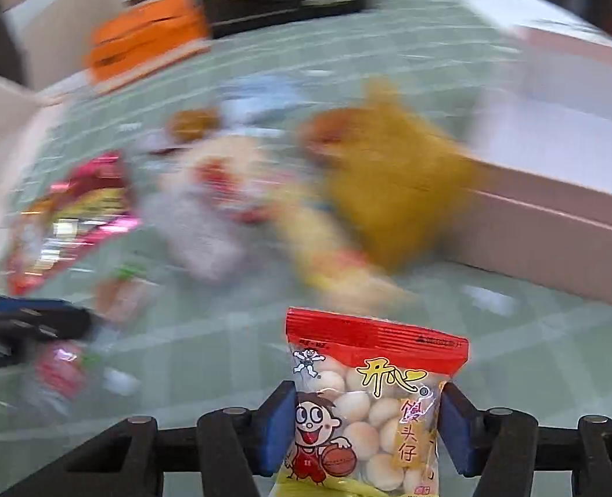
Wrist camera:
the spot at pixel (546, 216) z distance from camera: 16.8 centimetres
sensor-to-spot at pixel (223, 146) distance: 31.4 centimetres
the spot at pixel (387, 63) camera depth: 39.9 centimetres
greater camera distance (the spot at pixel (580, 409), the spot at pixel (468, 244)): The spot at pixel (468, 244)
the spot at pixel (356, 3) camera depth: 51.6 centimetres
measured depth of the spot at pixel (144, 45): 49.1 centimetres
